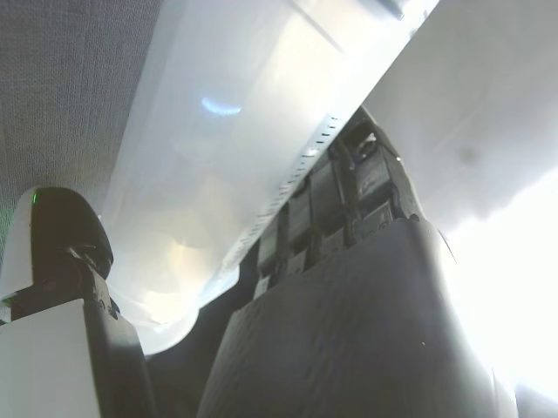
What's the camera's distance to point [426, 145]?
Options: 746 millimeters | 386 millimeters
386 millimeters
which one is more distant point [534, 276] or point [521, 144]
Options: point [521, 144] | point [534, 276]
point [534, 276]
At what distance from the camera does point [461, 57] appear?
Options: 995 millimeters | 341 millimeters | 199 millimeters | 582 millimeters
341 millimeters
